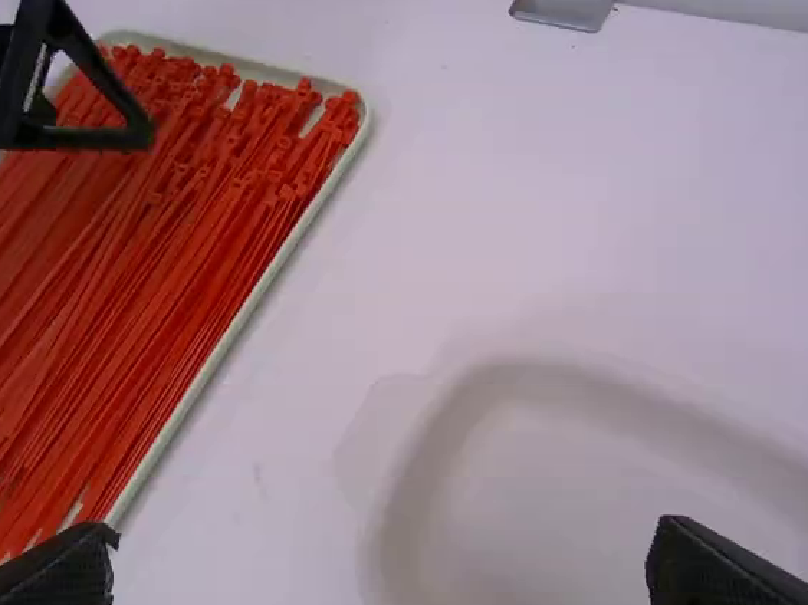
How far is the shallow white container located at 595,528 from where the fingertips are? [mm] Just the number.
186
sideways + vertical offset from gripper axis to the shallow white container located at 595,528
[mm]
94 to the right / 108 down
